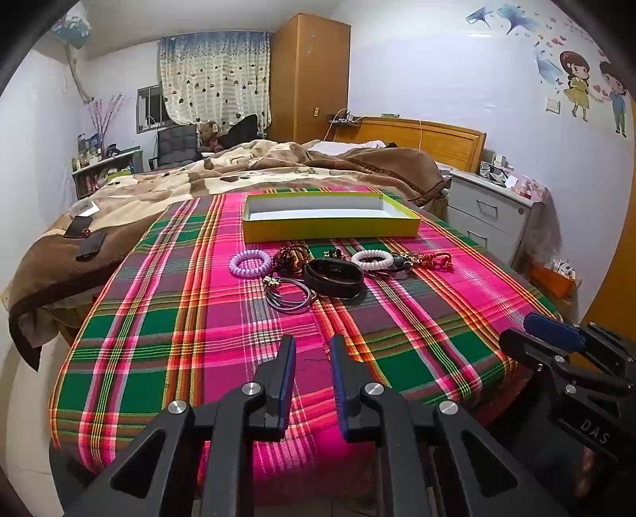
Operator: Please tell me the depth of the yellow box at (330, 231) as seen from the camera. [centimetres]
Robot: ~35.0 centimeters
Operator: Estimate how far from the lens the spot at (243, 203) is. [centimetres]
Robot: ~49.8 centimeters
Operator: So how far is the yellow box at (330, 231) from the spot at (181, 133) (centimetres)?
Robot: ~259.0 centimeters
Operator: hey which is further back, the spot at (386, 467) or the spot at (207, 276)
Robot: the spot at (207, 276)
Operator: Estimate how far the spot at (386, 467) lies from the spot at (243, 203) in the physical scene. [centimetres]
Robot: ~52.9 centimeters
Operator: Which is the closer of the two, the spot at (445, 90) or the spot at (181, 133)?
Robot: the spot at (445, 90)
